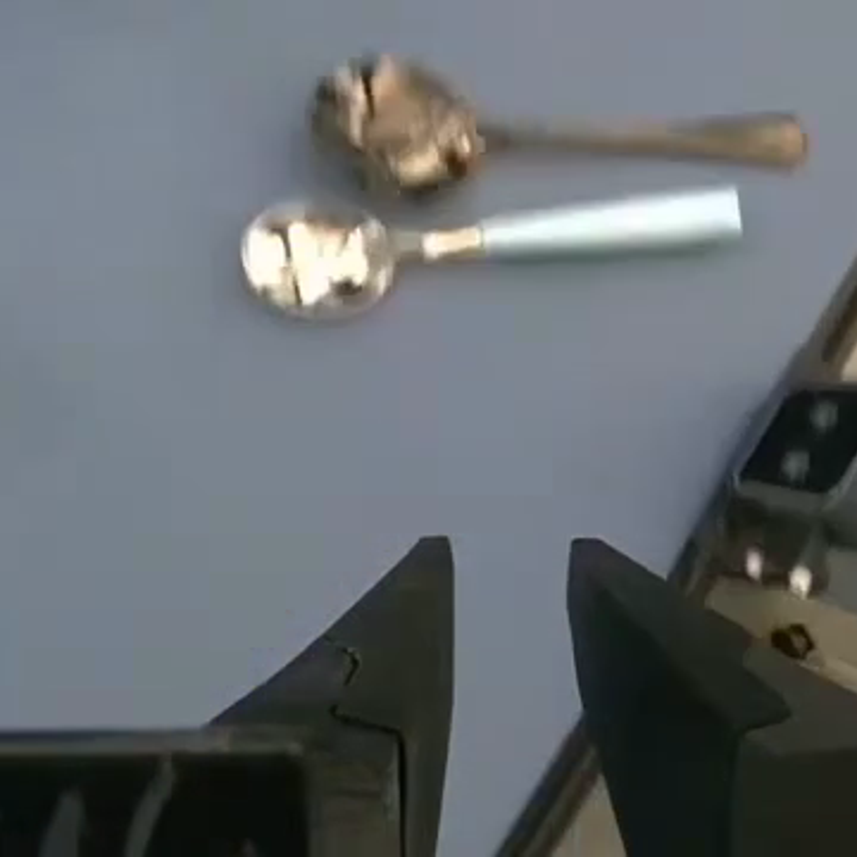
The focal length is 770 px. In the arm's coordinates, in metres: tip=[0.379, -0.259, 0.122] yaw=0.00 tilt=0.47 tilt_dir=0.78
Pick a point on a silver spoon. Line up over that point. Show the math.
Silver spoon: pixel (324, 253)
Going straight down, the gripper lands at: (337, 492)
Offset right in the image ~ -0.005 m
Offset up in the image ~ 0.068 m
Image right, in the arm's axes = (cos(yaw), sin(yaw)) = (cos(0.00), sin(0.00)) = (1.000, 0.000)
Image up, in the arm's axes = (-sin(yaw), cos(yaw)) = (0.000, 1.000)
Move = offset right * image right + offset up * image up = -0.005 * (1.000, 0.000) + 0.068 * (0.000, 1.000) = (-0.005, 0.068) m
New position = tip + move = (0.379, -0.259) + (-0.005, 0.068) = (0.374, -0.191) m
Length of the move = sqrt((-0.005)**2 + 0.068**2) = 0.068 m
Lined up before moving (within 0.02 m)? 0.068 >= 0.02, so no
